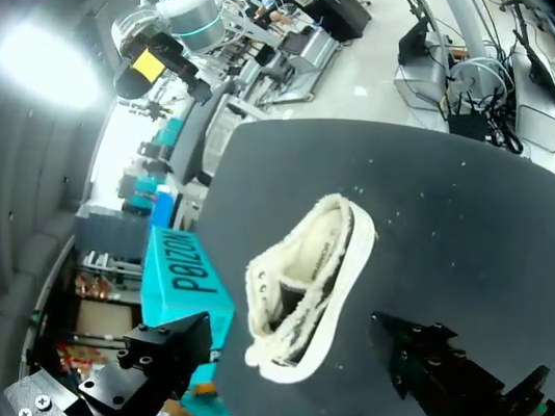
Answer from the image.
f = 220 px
Imagine arms parked at each side of the frame. Which arm, right or left, would need to stretch less to reach the shoebox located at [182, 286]?
Answer: left
Would shifting the shoebox a little to the right in the picture bring it closer to the shoe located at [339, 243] there?
Answer: yes
Pulled directly away from the camera, would the shoe lead the way ahead of the shoebox?
Answer: no
